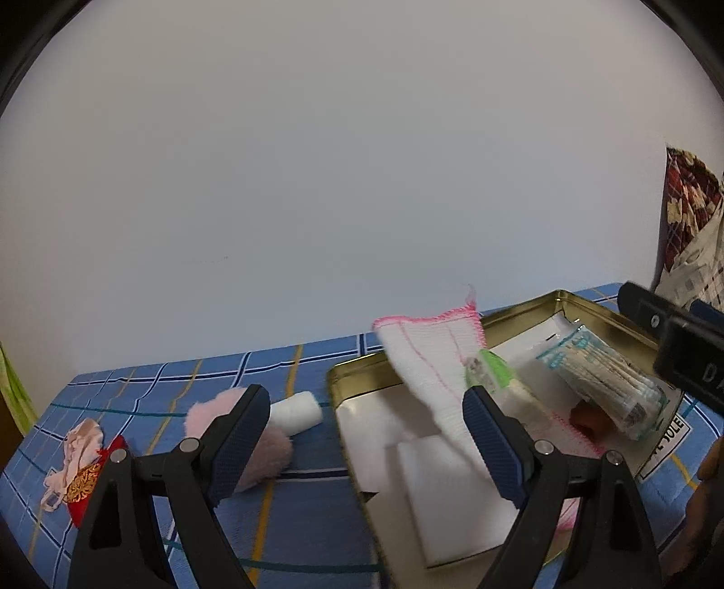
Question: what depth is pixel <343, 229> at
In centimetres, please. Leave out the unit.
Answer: 30.8

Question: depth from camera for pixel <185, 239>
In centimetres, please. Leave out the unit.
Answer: 28.6

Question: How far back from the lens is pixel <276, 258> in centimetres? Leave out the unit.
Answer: 30.7

